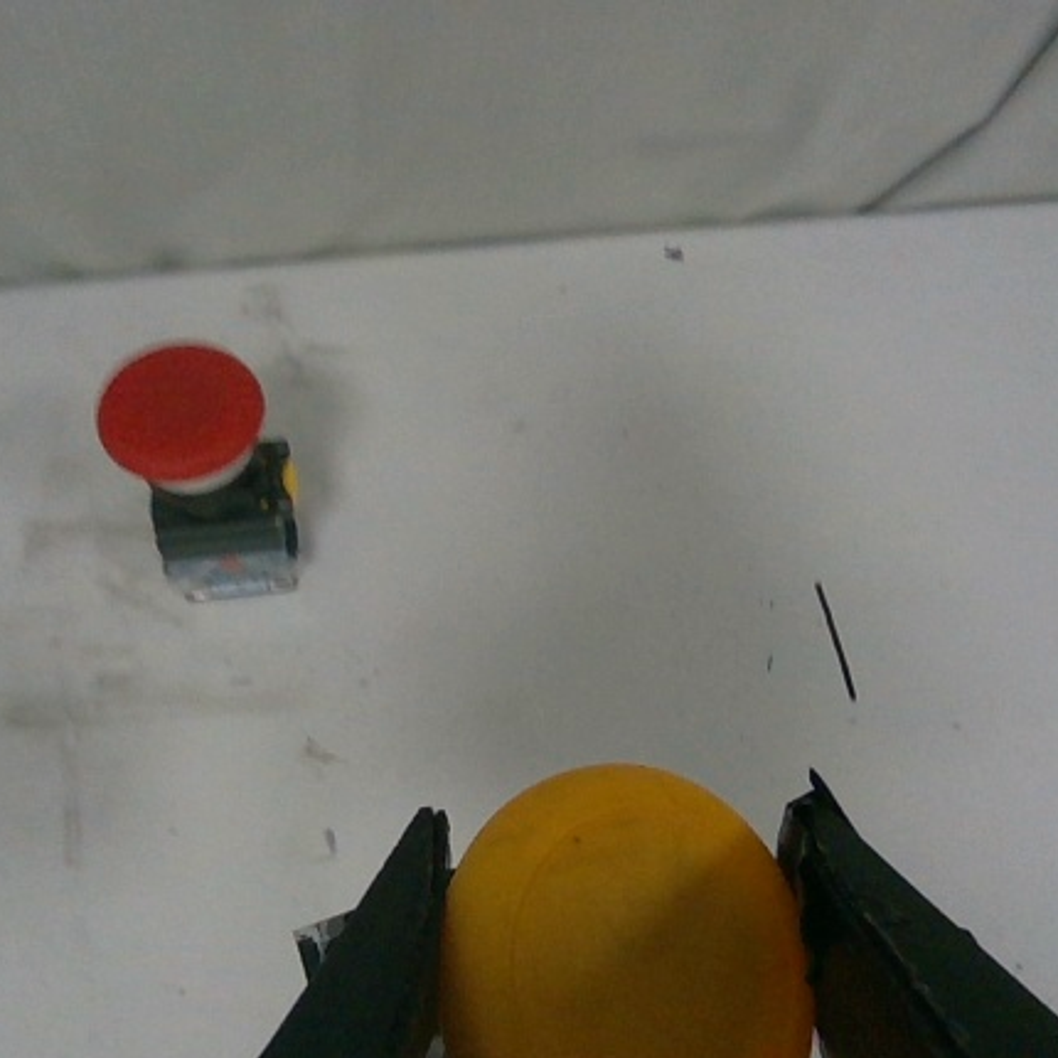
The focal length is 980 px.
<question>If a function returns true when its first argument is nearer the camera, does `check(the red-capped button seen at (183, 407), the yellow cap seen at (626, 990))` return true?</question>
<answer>no</answer>
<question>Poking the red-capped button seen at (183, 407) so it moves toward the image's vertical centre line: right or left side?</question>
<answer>left</answer>
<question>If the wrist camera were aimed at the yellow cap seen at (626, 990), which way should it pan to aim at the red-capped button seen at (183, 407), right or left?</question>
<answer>left</answer>
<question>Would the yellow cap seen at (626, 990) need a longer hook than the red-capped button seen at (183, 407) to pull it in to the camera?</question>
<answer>no</answer>
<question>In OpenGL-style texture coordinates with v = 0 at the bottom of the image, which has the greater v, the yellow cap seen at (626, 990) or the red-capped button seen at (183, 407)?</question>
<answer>the red-capped button</answer>
